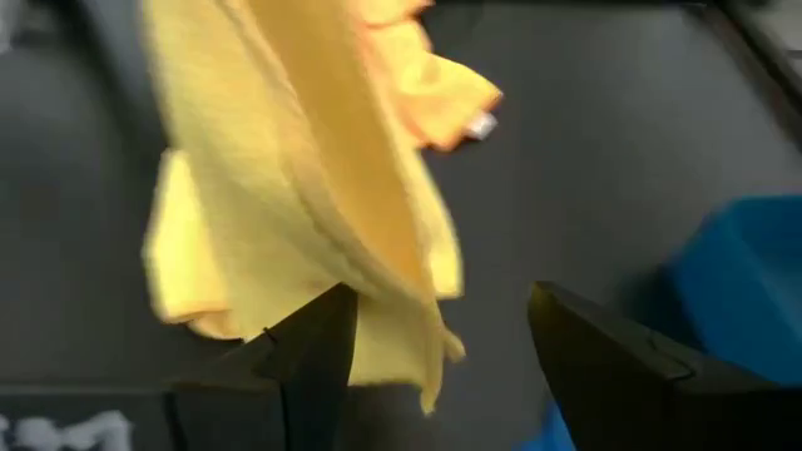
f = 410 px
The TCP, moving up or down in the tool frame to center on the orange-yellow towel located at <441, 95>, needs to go 4.0 centimeters up.
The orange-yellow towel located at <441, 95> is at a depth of 32.4 centimeters.
